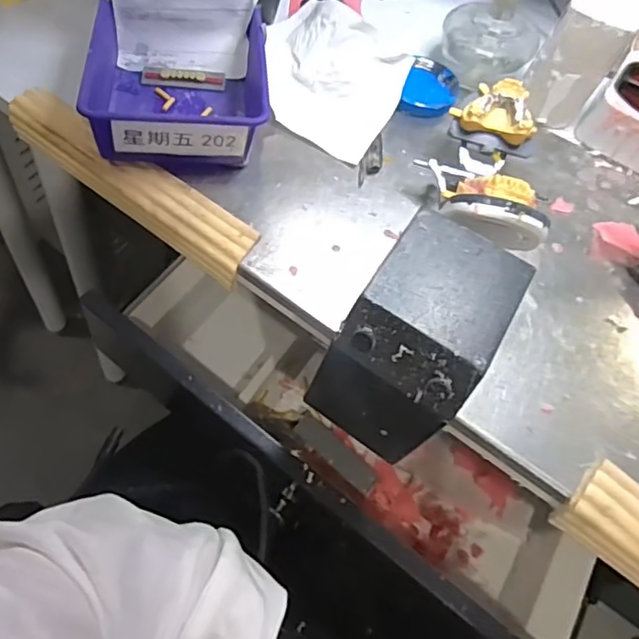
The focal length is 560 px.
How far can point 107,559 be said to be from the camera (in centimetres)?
32.0

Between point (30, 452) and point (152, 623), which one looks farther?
point (30, 452)

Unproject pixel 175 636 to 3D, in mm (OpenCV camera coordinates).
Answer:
(-86, 177, 352)

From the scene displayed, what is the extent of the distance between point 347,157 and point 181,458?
0.331 meters

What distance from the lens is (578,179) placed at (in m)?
0.557

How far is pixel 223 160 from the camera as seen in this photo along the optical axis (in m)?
0.487

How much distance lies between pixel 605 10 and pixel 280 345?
1.386ft

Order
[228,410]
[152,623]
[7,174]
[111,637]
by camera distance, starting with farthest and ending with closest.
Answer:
1. [7,174]
2. [228,410]
3. [152,623]
4. [111,637]

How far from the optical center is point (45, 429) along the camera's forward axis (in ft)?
3.966

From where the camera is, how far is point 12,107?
1.550 feet

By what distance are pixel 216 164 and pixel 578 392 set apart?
1.093 ft

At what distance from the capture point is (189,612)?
1.188 feet

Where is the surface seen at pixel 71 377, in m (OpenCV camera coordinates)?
(-0.557, 0.127, 1.231)

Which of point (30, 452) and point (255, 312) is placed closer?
point (255, 312)

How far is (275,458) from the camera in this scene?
1.588ft

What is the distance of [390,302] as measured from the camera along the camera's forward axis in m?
0.362

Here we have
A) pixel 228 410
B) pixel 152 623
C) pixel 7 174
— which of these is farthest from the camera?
pixel 7 174

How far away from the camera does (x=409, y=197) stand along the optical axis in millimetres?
510

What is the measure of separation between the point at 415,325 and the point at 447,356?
24 millimetres

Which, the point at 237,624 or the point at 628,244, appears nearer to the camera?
the point at 237,624

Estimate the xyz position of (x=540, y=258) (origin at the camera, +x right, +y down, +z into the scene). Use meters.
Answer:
(0.179, -0.056, 0.503)

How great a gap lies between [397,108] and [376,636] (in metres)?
0.467

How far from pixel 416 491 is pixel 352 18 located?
446mm
